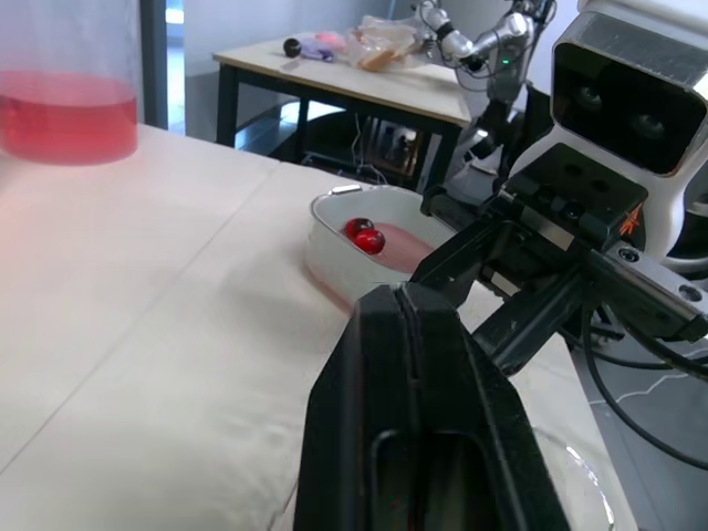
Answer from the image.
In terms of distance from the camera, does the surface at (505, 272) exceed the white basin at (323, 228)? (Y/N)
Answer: N.
